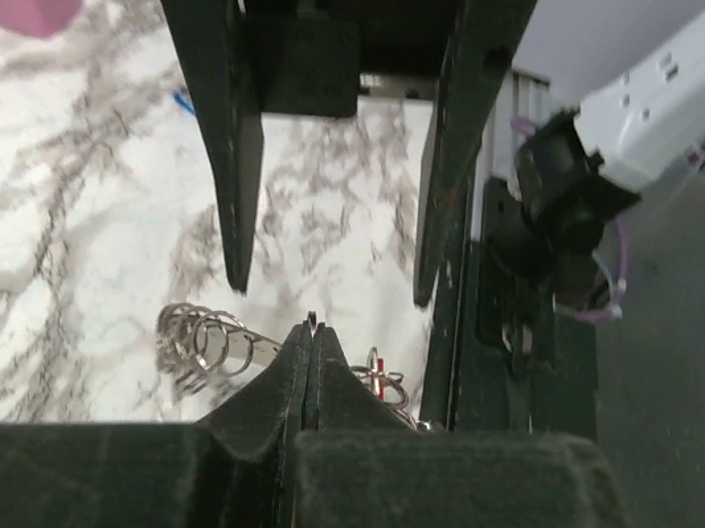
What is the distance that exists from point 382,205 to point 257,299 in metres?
0.161

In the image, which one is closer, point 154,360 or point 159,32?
point 154,360

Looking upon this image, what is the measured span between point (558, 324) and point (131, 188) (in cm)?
39.3

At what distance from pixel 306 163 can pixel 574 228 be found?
248 mm

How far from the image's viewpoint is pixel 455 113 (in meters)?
0.156

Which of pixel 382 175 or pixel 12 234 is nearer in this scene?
pixel 12 234

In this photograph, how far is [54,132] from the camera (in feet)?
1.446

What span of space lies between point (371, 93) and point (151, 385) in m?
0.254

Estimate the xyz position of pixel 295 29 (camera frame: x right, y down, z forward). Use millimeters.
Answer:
(-19, -79, 175)

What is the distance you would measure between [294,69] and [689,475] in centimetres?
45.0

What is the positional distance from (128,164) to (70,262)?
0.351ft

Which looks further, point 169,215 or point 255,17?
point 169,215

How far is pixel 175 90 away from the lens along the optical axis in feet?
1.664

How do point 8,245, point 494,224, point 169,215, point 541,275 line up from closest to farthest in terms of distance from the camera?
point 8,245 < point 169,215 < point 541,275 < point 494,224

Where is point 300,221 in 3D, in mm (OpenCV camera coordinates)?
(-46, -37, 460)

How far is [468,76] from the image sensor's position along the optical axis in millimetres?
152

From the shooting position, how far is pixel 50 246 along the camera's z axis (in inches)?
15.09

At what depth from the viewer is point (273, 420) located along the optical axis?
0.265 feet

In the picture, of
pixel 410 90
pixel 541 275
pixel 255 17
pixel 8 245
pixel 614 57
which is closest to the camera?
pixel 255 17

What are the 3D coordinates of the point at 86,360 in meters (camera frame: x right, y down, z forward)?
(-0.182, 0.066, 0.346)

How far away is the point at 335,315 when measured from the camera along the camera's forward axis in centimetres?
41.8

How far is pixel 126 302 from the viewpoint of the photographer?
376 mm

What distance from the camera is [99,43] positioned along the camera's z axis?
1.689 ft
